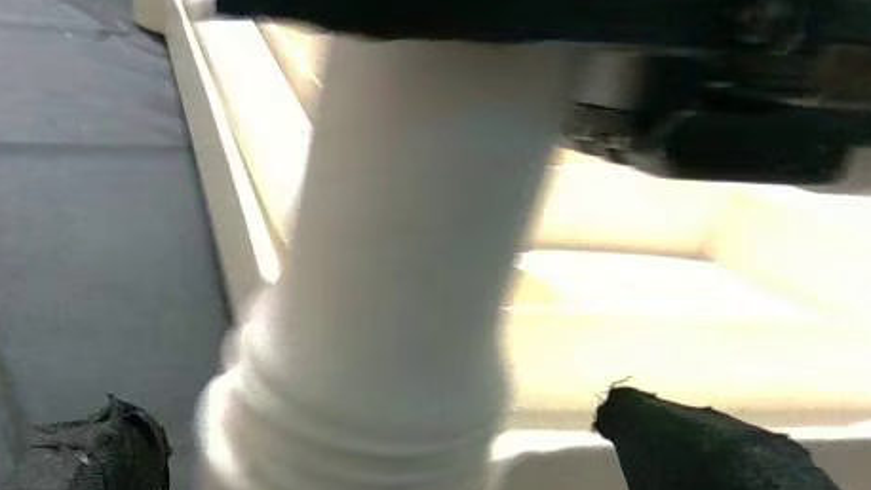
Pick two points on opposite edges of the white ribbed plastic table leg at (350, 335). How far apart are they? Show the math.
Real span ~ 4.1 cm
Endpoints: (249, 315), (501, 366)
Span in the image = sqrt((501 - 249)**2 + (366 - 315)**2) = 257 px
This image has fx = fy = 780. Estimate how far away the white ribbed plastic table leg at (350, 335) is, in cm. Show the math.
Distance from the camera = focal length * real span / span in the image = 780 * 4.1 / 257 = 12.4 cm
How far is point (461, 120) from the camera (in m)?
0.096
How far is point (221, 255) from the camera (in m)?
0.272
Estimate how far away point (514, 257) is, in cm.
11.4
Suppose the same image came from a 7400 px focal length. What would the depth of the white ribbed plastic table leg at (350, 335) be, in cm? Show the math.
Distance from the camera = focal length * real span / span in the image = 7400 * 4.1 / 257 = 118.1 cm
